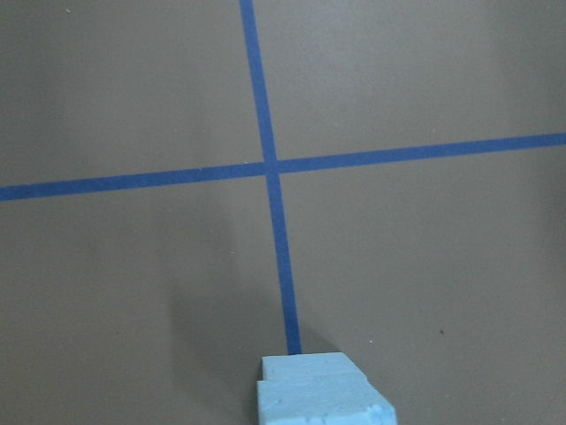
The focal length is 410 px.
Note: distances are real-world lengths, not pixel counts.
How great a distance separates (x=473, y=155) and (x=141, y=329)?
28.1 centimetres

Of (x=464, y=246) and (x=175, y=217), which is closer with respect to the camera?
(x=175, y=217)

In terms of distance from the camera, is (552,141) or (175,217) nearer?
(175,217)

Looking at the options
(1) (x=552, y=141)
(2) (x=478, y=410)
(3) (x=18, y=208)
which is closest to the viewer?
(3) (x=18, y=208)

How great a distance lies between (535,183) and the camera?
32.6 cm

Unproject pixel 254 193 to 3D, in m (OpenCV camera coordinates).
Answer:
(-0.021, -0.015, 0.301)

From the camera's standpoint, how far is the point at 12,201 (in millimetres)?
283

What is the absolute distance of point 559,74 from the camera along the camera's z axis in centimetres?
33.7

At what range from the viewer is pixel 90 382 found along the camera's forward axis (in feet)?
0.914

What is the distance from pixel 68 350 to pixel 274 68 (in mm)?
248

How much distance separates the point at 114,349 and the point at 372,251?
0.196 m

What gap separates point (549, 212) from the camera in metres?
0.326

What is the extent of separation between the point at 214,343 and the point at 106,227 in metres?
0.112

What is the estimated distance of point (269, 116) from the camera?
1.009ft

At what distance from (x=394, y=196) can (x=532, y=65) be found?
0.163 meters

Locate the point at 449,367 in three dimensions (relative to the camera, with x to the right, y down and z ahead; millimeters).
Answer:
(124, 114, 306)

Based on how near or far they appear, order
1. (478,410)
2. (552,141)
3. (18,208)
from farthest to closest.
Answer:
(552,141), (478,410), (18,208)

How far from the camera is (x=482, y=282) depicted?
0.314 meters

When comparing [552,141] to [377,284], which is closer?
[377,284]

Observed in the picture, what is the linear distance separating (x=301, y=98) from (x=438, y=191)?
0.417ft

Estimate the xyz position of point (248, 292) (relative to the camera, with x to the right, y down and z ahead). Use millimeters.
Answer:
(-24, 56, 295)

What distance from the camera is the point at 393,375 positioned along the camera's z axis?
30.1 centimetres

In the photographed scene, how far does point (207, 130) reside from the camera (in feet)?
0.990
